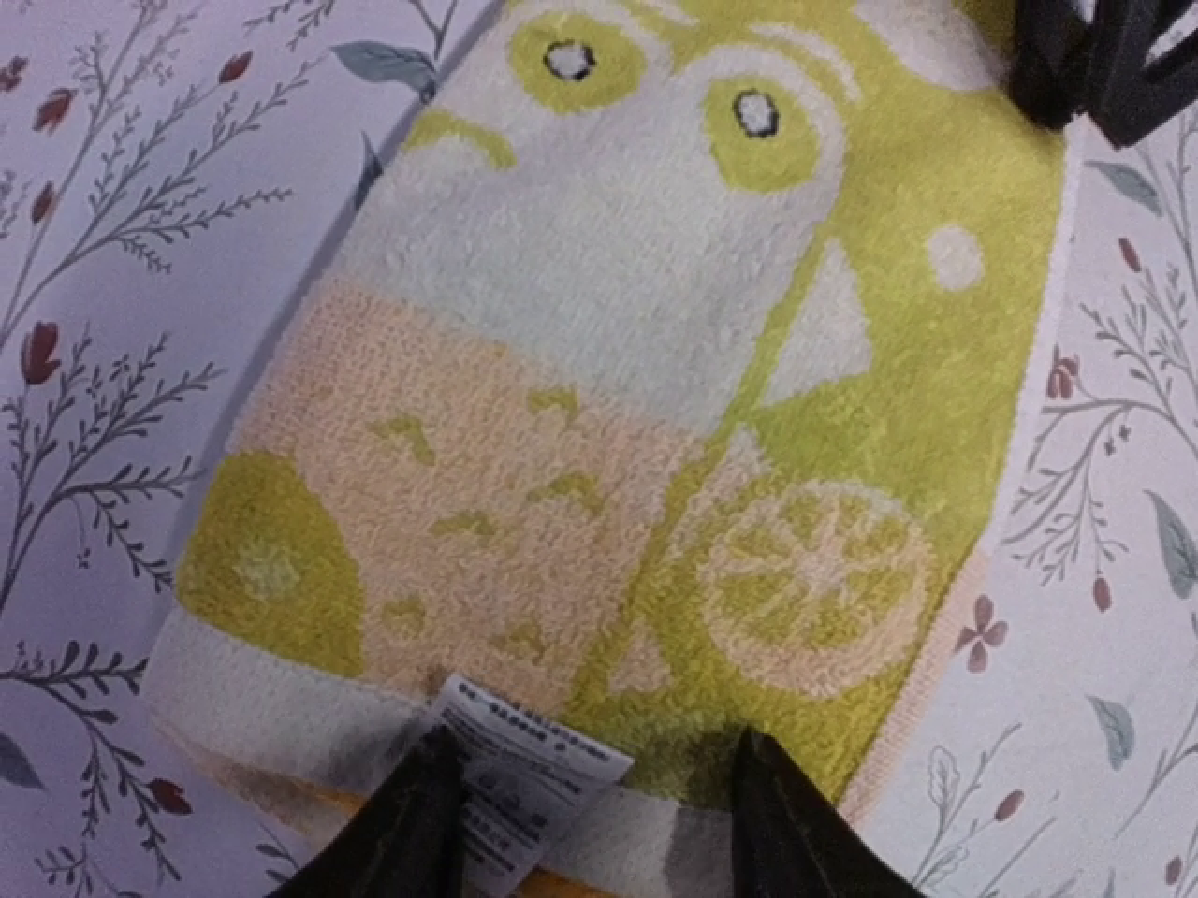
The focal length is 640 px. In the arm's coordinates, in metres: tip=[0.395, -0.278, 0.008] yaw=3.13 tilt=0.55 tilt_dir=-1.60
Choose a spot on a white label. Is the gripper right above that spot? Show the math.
White label: at (534, 771)
Going straight down, the gripper lands at: (596, 763)
Gap right in the picture: about -0.010 m
Gap up in the picture: about 0.001 m
Picture right, in the arm's axes = (cos(yaw), sin(yaw)) = (cos(3.13), sin(3.13)) = (-1.000, 0.012)
Picture up, in the arm's axes = (-sin(yaw), cos(yaw)) = (-0.012, -1.000)
Move = gap right * picture right + gap up * picture up = -0.010 * (-1.000, 0.012) + 0.001 * (-0.012, -1.000) = (0.010, -0.001) m
Goal = tip + move = (0.395, -0.278) + (0.010, -0.001) = (0.405, -0.279) m
Distance to move = sqrt(0.010^2 + (-0.001)^2) = 0.010 m
Lined up (within 0.02 m)? 0.010 < 0.02, so yes
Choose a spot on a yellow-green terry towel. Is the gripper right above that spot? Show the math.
Yellow-green terry towel: at (633, 431)
Going straight down, the gripper lands at: (596, 763)
Gap right in the picture: about 0.005 m
Gap up in the picture: about 0.052 m
Picture right, in the arm's axes = (cos(yaw), sin(yaw)) = (cos(3.13), sin(3.13)) = (-1.000, 0.012)
Picture up, in the arm's axes = (-sin(yaw), cos(yaw)) = (-0.012, -1.000)
Move = gap right * picture right + gap up * picture up = 0.005 * (-1.000, 0.012) + 0.052 * (-0.012, -1.000) = (-0.006, -0.052) m
Goal = tip + move = (0.395, -0.278) + (-0.006, -0.052) = (0.389, -0.330) m
Distance to move = sqrt((-0.006)^2 + (-0.052)^2) = 0.052 m
Lined up (within 0.02 m)? 0.052 >= 0.02, so no
